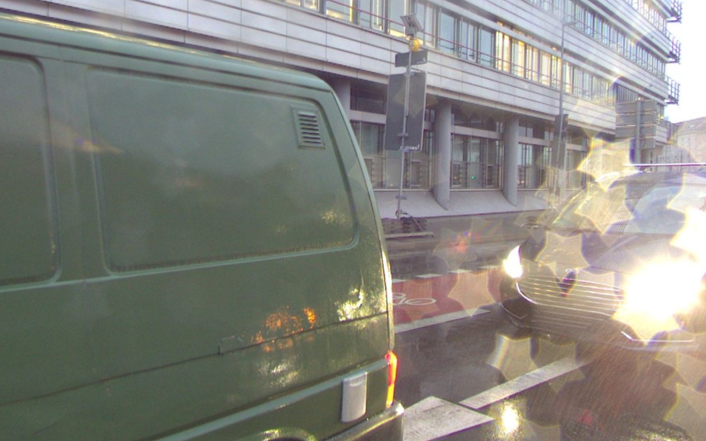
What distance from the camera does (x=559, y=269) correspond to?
539cm

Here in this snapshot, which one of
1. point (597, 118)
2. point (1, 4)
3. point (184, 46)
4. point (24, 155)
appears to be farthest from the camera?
point (597, 118)

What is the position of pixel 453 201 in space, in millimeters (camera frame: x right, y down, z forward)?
(3738, -740, 22598)

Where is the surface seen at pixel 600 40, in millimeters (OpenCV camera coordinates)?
(13241, -9471, 32696)

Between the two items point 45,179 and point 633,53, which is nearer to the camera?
point 45,179

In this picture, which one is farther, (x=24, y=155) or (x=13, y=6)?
(x=13, y=6)

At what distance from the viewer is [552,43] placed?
27503 millimetres

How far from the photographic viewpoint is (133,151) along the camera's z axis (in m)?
1.44

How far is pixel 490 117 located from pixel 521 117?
148 cm

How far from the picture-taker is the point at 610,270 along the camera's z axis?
16.7 ft

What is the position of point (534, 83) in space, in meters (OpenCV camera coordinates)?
(7.85, -5.82, 26.20)

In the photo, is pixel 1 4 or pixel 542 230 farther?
pixel 542 230

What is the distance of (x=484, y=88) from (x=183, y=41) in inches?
868

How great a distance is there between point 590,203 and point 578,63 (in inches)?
1018

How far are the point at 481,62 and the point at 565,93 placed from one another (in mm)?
7786

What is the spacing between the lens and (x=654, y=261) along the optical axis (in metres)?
5.18

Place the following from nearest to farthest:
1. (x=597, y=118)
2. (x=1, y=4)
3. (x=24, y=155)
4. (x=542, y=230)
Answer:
(x=24, y=155), (x=1, y=4), (x=542, y=230), (x=597, y=118)

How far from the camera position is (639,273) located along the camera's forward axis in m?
5.08

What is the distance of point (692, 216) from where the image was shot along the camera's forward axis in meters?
6.85

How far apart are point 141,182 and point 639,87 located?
4300 centimetres

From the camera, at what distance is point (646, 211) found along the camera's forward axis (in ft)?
24.9

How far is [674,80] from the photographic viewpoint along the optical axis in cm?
4763

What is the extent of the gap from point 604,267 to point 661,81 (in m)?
44.4
